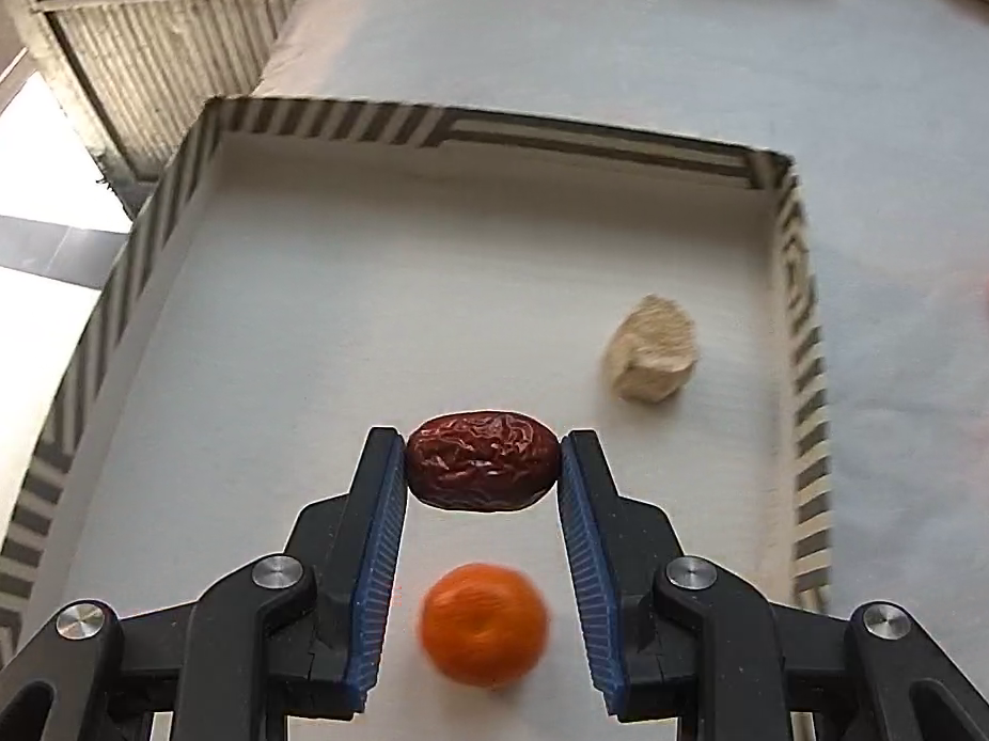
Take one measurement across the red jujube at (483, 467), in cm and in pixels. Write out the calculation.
Real size ≈ 1.9 cm
Opposite edges: (483, 410), (483, 511)
Apparent size = 511 - 410 = 101 px
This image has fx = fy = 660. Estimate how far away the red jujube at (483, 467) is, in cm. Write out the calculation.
Distance from the camera = focal length * real size / apparent size = 660 * 1.9 / 101 = 12.4 cm
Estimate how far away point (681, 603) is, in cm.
7.3
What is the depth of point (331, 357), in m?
0.216
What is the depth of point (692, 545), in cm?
18.0
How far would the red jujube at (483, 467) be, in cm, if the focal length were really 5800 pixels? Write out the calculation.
Distance from the camera = focal length * real size / apparent size = 5800 * 1.9 / 101 = 109.1 cm
